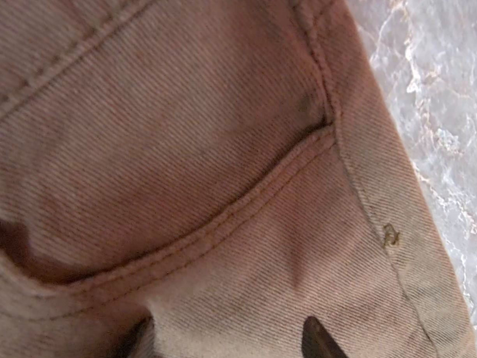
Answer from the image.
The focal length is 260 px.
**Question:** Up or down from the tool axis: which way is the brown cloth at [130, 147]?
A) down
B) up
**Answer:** B) up

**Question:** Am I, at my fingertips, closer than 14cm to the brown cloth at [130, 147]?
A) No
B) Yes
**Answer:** B) Yes

